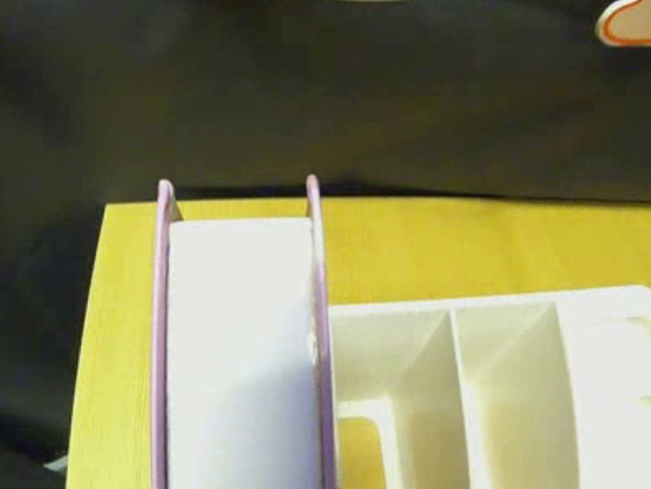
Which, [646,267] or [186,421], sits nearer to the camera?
[186,421]

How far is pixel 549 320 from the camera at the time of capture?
1.182 ft

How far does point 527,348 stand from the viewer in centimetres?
38.7

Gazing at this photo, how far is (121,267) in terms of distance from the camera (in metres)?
0.54

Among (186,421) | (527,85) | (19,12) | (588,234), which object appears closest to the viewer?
(186,421)

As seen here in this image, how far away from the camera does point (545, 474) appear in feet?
1.12

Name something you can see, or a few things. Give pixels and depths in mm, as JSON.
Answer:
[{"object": "yellow table", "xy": [522, 244], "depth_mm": 615}, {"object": "book", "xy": [245, 468], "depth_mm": 107}, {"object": "white bookshelf", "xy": [512, 426], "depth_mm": 398}]

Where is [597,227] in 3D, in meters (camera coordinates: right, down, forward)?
(0.363, -0.029, 0.642)

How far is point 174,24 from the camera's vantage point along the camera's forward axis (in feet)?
1.16

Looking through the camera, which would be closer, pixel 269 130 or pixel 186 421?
pixel 186 421

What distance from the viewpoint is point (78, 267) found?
59.0 centimetres

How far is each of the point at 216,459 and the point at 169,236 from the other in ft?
0.20

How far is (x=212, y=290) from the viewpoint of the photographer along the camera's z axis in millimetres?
123

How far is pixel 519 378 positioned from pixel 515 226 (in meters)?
0.29

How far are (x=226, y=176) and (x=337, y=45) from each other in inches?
8.57

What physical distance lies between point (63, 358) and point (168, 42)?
51.0 cm

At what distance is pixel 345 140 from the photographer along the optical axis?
20.09 inches

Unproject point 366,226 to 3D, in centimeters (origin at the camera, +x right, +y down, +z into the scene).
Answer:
(4.8, -2.4, 60.6)
